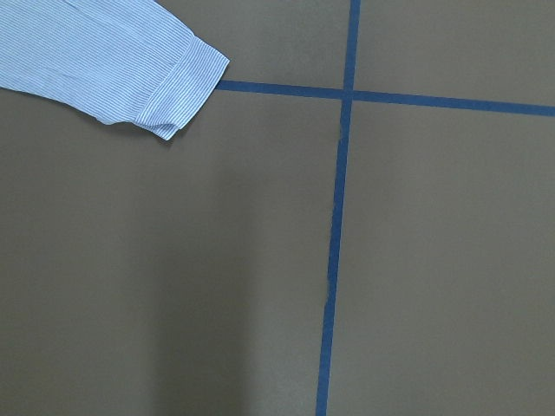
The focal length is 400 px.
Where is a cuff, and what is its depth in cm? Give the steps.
Pixel: (169, 86)
Endpoints: (153, 132), (214, 49)
Size in pixels = √((214 − 153)² + (132 − 49)²) = 103 px
Physical size ≈ 10.3 cm
Depth = focal length × physical size / size in pixels = 400 × 10.3 / 103 = 40.0 cm
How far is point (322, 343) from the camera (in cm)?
37.7
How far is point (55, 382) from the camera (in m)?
0.38
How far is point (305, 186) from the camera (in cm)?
38.8
